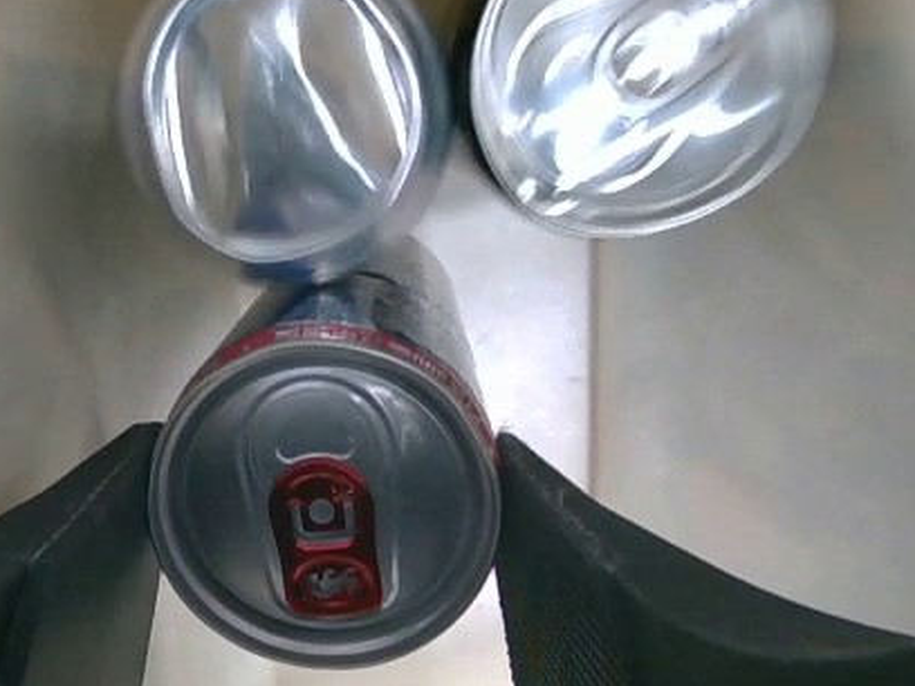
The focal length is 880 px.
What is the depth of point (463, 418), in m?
0.120
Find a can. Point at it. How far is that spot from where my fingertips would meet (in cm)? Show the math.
Where the fingertips would meet: at (321, 446), depth: about 14.9 cm
Can: at (326, 510), depth: about 12.4 cm
Ahead = object depth - fingertip depth = 12.4 - 14.9 = -2.5 cm
Right of the fingertips: about 0.1 cm
Down from the fingertips: about 0.6 cm
Total distance = sqrt(ahead^2 + right^2 + down^2) = sqrt((-2.5)^2 + 0.1^2 + 0.6^2) = 2.6 cm
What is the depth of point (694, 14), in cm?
13.2
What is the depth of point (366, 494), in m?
0.123
